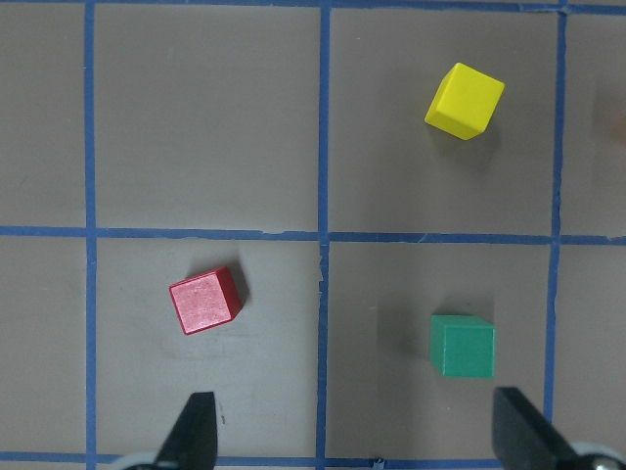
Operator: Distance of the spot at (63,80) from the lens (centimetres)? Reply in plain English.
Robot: About 44.5 cm from the camera.
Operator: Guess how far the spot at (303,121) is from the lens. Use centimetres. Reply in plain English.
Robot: I'd estimate 45.1 cm.
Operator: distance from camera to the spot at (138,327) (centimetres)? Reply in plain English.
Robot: The spot at (138,327) sits about 46.2 cm away.
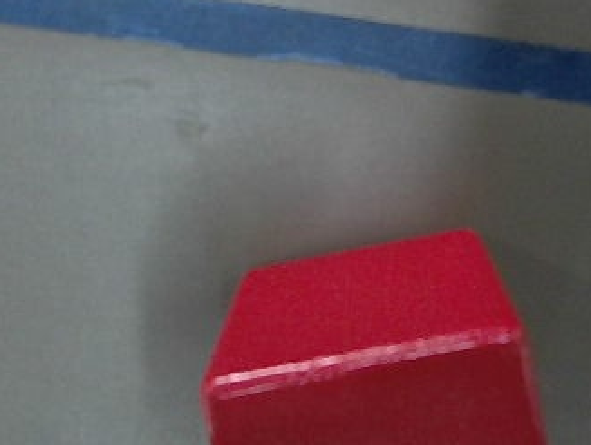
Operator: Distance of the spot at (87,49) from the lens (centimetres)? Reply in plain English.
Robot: About 16.2 cm from the camera.
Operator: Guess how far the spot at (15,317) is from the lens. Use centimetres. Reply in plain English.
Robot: I'd estimate 18.1 cm.
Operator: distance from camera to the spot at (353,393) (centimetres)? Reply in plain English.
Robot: The spot at (353,393) sits about 12.4 cm away.
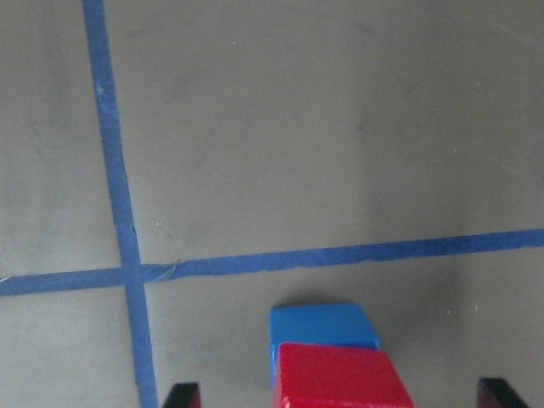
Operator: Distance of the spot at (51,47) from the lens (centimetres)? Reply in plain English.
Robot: About 25.7 cm from the camera.
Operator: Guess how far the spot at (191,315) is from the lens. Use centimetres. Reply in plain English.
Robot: I'd estimate 27.8 cm.
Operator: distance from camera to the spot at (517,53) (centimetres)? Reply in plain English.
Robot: The spot at (517,53) sits about 25.7 cm away.
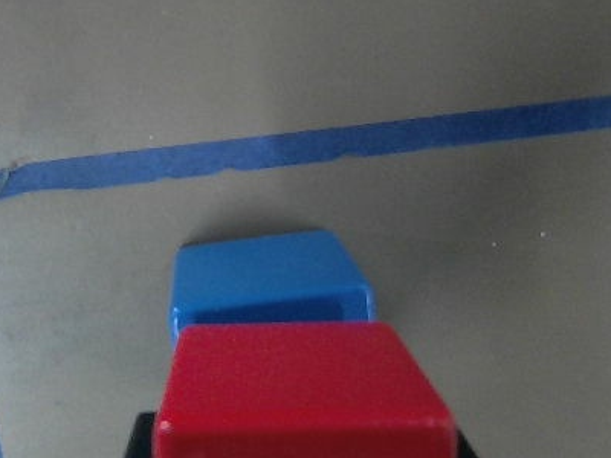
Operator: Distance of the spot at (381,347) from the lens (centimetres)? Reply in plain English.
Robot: About 15.1 cm from the camera.
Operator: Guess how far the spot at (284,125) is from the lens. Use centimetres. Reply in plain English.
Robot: I'd estimate 20.8 cm.
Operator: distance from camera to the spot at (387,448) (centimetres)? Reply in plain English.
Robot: The spot at (387,448) sits about 12.4 cm away.
